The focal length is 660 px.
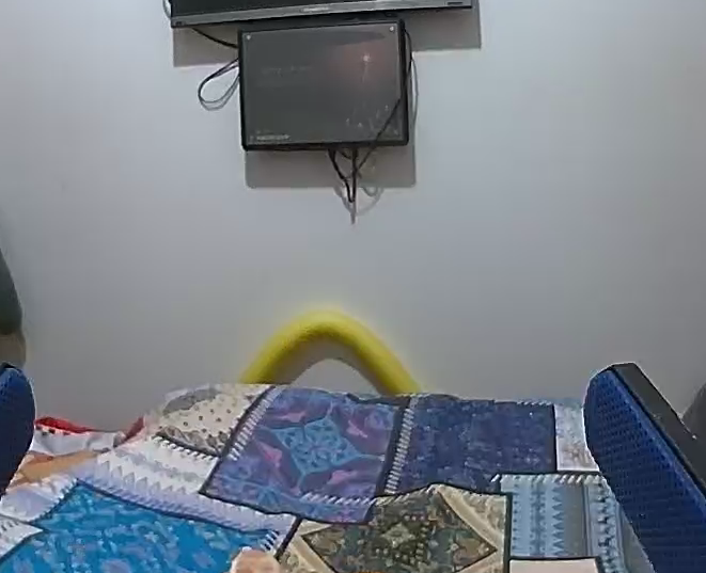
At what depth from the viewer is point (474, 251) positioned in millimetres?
1581

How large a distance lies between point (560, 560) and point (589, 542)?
42mm

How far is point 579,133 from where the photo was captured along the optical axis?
1486 mm

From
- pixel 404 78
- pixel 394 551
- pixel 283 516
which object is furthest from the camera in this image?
pixel 404 78

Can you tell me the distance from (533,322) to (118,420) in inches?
46.04

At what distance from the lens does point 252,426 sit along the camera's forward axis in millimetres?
863

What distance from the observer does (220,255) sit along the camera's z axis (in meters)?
1.654

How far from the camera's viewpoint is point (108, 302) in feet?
5.628

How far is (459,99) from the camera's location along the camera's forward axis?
150.0 centimetres

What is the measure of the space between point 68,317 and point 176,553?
49.97 inches

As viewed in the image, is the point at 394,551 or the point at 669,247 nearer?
the point at 394,551

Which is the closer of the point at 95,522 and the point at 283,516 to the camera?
the point at 95,522

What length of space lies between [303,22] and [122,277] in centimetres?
82.0

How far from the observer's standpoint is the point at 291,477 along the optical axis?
796 millimetres

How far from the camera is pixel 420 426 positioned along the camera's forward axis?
2.924ft

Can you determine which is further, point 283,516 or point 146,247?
point 146,247

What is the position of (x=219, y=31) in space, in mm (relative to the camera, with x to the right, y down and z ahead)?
(-328, -626, 1522)

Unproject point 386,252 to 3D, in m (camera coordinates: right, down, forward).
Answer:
(0.080, -0.082, 1.607)

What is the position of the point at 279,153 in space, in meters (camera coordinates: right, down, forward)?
(-0.179, -0.324, 1.580)

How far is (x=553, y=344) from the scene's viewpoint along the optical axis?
1612mm

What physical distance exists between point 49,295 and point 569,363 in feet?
4.640

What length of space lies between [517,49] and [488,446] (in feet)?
3.338

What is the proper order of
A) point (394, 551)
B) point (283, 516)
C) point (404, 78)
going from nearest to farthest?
1. point (394, 551)
2. point (283, 516)
3. point (404, 78)
